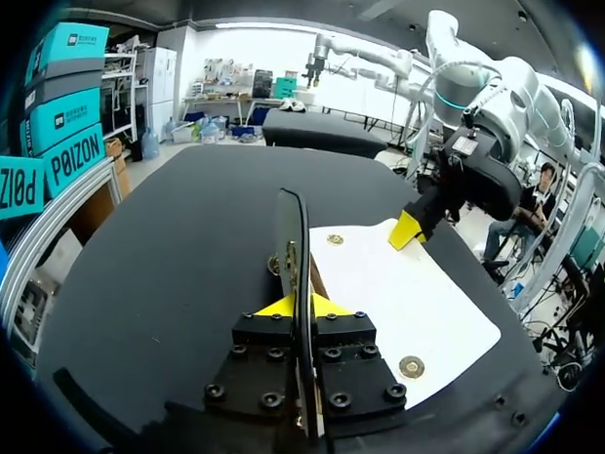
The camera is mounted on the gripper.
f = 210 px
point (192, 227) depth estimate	28 cm.
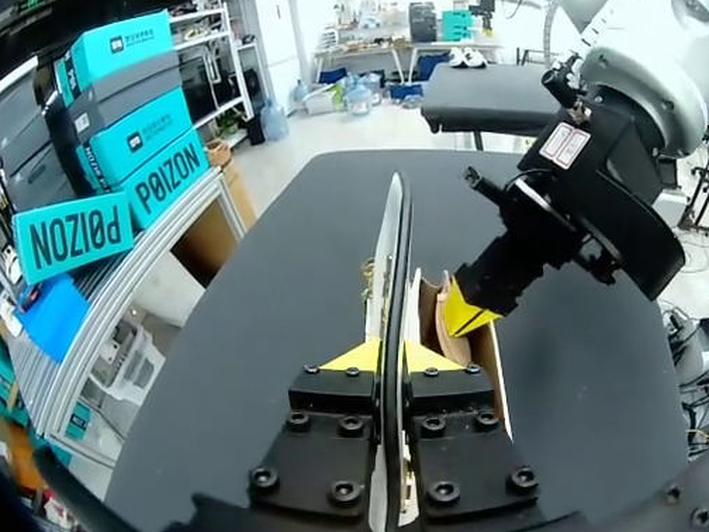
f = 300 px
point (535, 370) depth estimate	27 cm.
